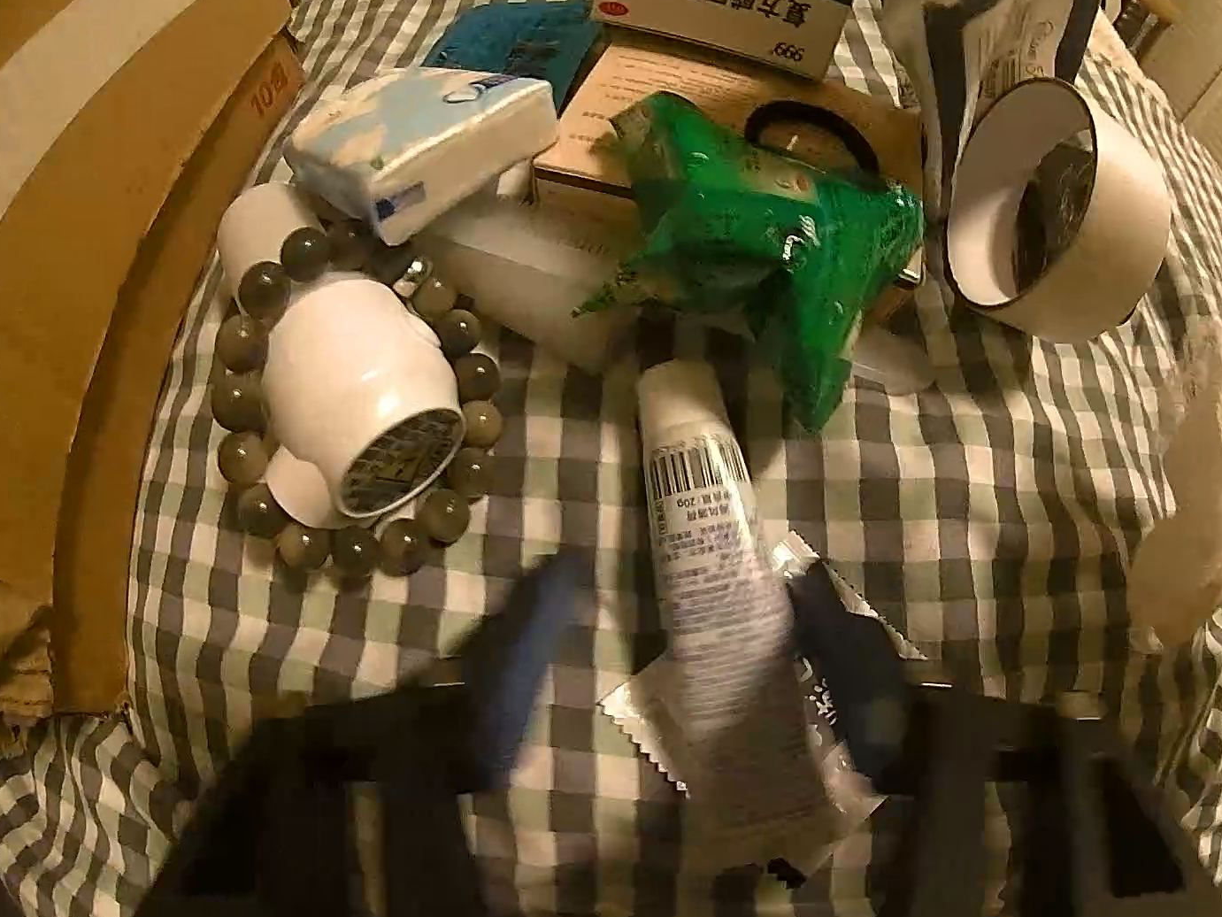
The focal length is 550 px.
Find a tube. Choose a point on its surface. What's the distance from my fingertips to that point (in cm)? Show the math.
Where the fingertips would meet: at (680, 570), depth ≈ 13.1 cm
Tube: at (757, 802), depth ≈ 9.6 cm
Forward = object depth − fingertip depth = 9.6 − 13.1 = -3.5 cm
Right of the fingertips ≈ 1.7 cm
Down from the fingertips ≈ 4.5 cm
Total distance = √(forward² + right² + down²) = √((-3.5)² + 1.7² + 4.5²) = 5.9 cm
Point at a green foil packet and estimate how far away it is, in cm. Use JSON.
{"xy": [778, 239], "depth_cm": 9.1}
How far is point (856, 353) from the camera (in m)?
0.135
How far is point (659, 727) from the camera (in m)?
0.102
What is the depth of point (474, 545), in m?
0.112
